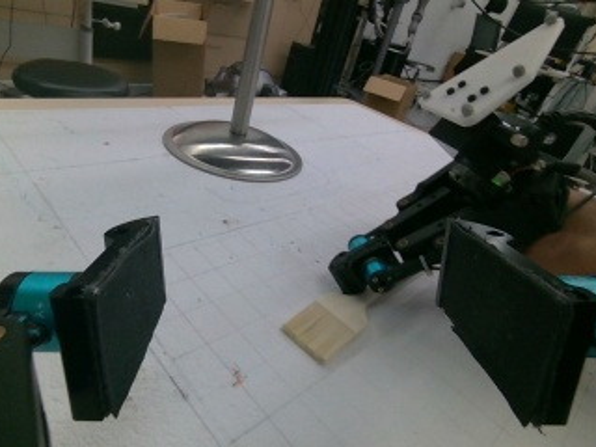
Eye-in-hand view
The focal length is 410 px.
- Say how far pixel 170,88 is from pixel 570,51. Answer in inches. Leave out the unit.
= 120.4
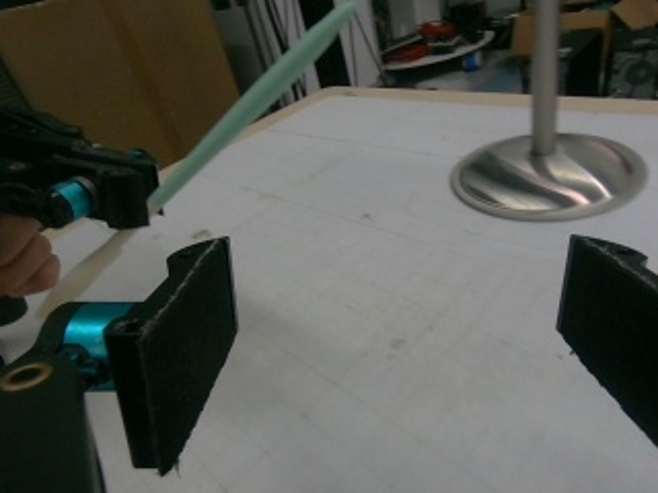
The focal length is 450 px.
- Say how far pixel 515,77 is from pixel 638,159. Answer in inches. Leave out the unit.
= 98.3
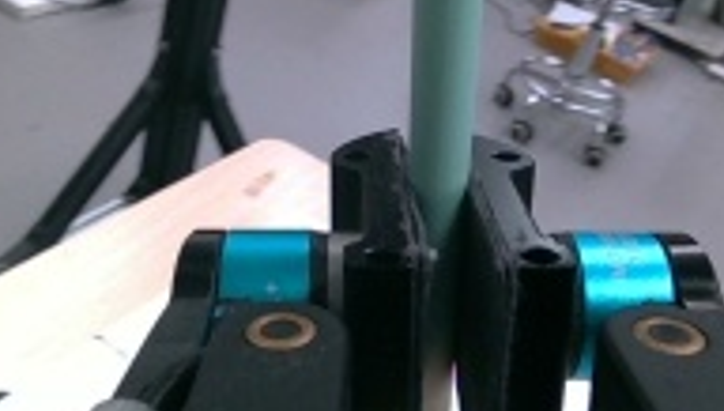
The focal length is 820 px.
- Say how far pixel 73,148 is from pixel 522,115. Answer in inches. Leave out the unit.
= 49.3
